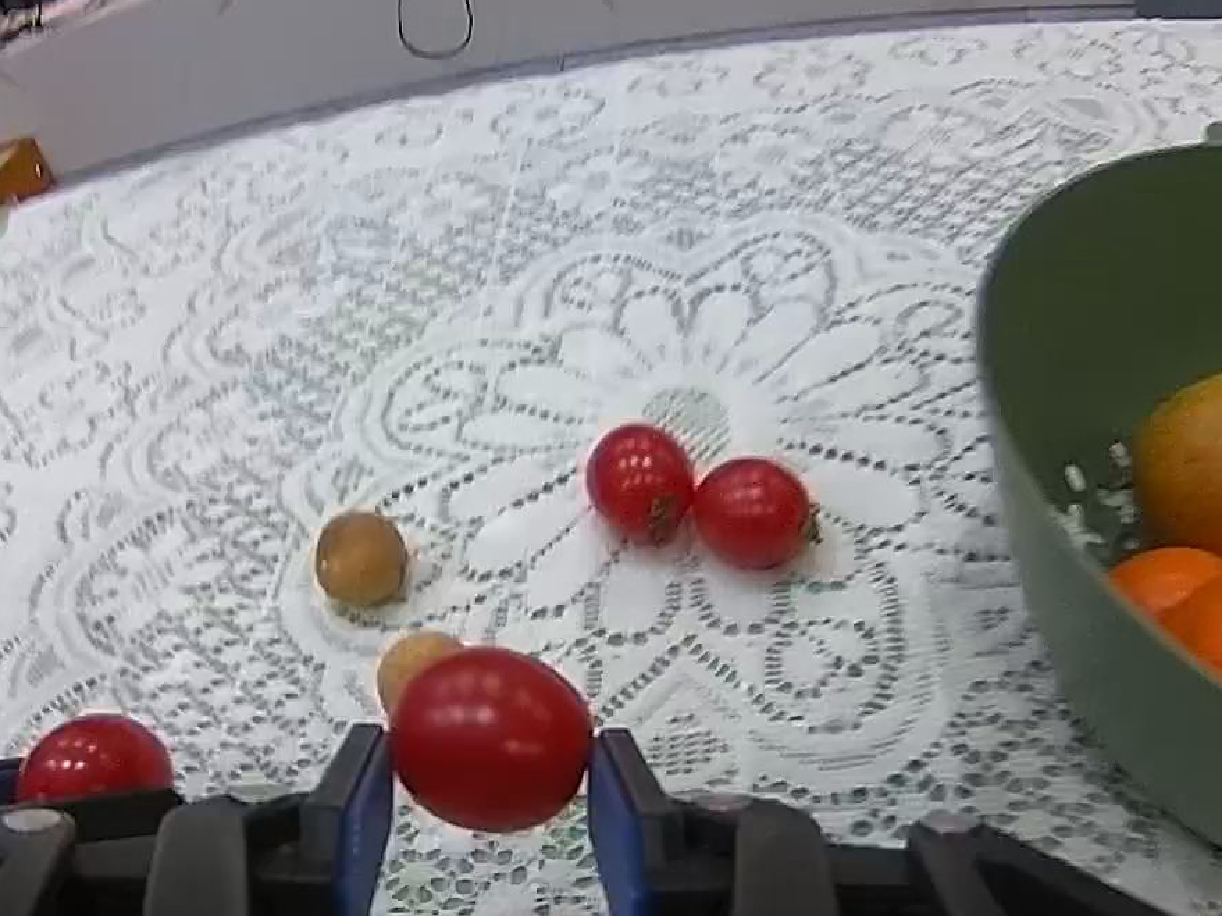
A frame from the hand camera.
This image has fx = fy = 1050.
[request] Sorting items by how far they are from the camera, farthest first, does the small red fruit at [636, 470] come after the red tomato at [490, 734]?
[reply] no
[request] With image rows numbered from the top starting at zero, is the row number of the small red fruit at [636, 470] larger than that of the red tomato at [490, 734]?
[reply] no
